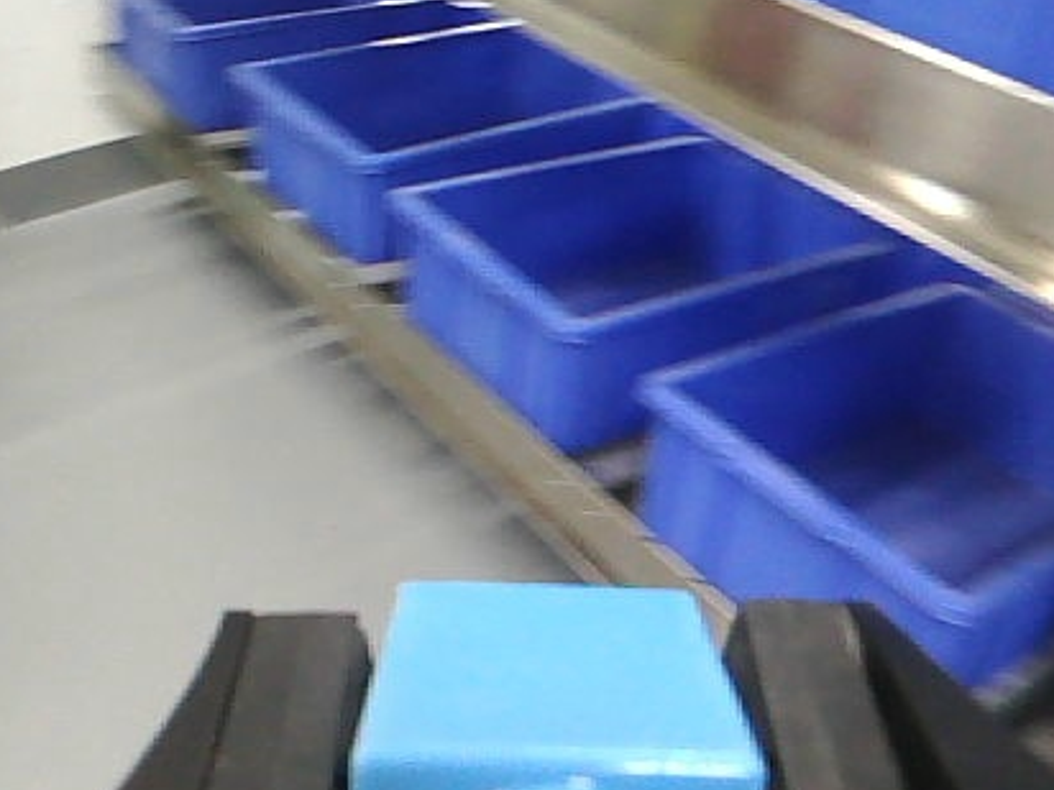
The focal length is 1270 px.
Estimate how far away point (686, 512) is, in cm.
115.4
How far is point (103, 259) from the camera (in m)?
2.321
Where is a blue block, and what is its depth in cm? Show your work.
Position in the image: (505, 686)
Endpoints: (356, 744), (756, 747)
Size in pixels = sqrt((756 - 356)^2 + (747 - 744)^2) = 400 px
Actual size ≈ 3.1 cm
Distance = focal length * actual size / size in pixels = 1270 * 3.1 / 400 = 9.8 cm
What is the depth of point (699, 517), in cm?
114.1
